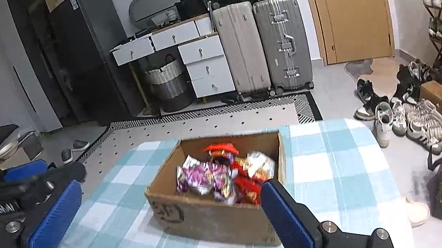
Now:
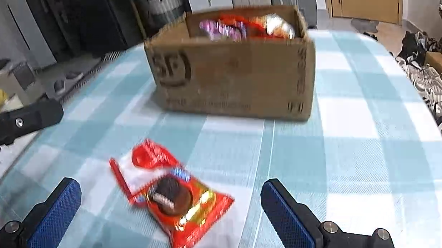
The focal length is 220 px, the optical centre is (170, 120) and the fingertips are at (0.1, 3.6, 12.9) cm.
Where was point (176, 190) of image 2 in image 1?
out of view
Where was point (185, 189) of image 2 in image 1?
out of view
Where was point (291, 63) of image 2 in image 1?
[262, 217]
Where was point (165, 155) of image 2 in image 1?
out of view
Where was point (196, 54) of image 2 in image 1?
[186, 208]
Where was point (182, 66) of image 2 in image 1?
[177, 212]
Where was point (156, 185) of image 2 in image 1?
out of view
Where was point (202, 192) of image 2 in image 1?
out of view
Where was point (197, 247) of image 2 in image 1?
out of view
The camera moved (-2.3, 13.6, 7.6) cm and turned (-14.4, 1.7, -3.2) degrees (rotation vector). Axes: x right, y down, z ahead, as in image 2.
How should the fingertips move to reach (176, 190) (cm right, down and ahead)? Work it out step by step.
In image 1: out of view, so can't triangulate
Depth by eye ≈ 20.4 cm
Right of the camera ≈ 0.6 cm
Down from the camera ≈ 6.8 cm
From the fingertips = (right, down, depth) − fingertips = (0.6, 6.8, 20.4) − (0.1, 3.6, 12.9) = (0.5, 3.2, 7.5) cm
Would closing now pinch that exact spot? no
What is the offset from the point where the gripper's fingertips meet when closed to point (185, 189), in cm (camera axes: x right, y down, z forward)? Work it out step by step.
In image 1: out of view, so can't triangulate
Depth by eye ≈ 20.4 cm
Right of the camera ≈ 1.4 cm
Down from the camera ≈ 6.7 cm
From the fingertips = (right, down, depth) − fingertips = (1.4, 6.7, 20.4) − (0.1, 3.6, 12.9) = (1.3, 3.1, 7.5) cm
Would closing now pinch that exact spot? no
